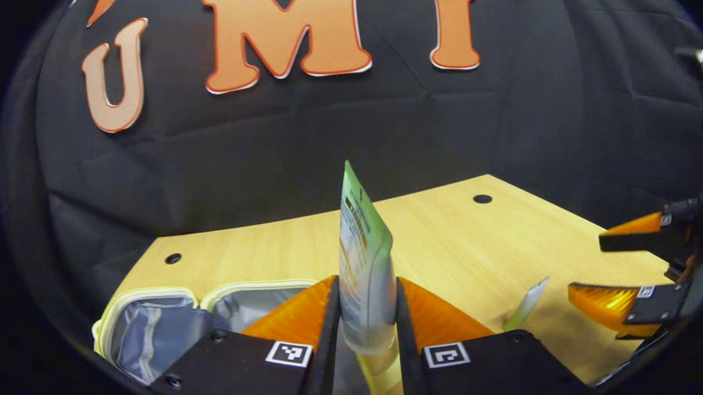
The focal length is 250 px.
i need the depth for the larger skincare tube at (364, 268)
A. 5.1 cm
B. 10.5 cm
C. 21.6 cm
B. 10.5 cm
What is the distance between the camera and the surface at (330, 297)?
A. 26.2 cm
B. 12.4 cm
B. 12.4 cm
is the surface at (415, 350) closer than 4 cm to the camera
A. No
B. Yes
A. No
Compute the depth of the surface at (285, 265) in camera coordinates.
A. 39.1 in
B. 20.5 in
B. 20.5 in
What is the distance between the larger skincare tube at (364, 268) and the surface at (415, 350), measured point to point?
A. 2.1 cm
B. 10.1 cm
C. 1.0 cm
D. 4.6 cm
D. 4.6 cm
